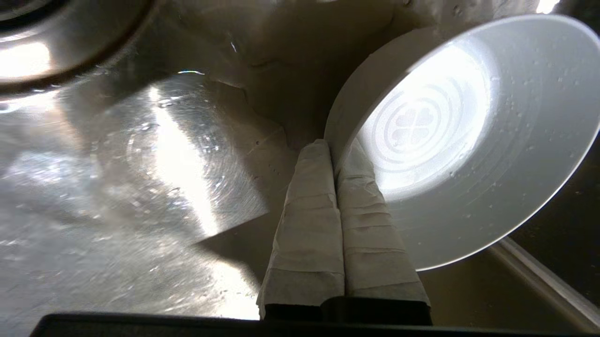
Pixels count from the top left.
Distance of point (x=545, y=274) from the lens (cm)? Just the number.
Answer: 22.9
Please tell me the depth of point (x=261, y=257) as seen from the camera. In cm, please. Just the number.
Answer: 19.5
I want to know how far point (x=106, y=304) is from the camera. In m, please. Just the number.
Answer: 0.168
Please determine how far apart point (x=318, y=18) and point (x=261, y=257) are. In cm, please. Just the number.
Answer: 14.2
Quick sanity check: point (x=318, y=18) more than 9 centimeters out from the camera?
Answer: Yes.
